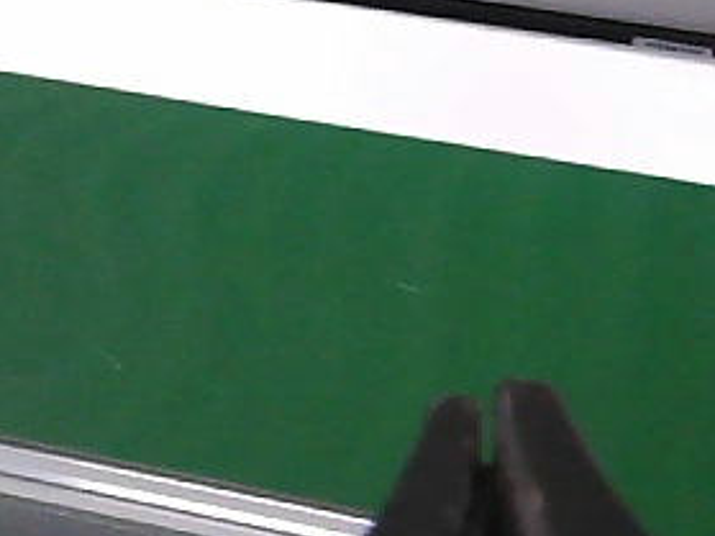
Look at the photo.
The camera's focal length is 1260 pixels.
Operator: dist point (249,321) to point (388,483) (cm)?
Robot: 6.9 cm
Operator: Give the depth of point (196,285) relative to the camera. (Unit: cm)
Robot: 37.8 cm
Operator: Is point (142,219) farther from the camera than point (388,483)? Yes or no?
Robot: yes
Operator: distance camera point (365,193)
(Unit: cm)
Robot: 40.5 cm
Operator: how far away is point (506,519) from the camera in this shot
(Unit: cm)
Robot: 9.2 cm
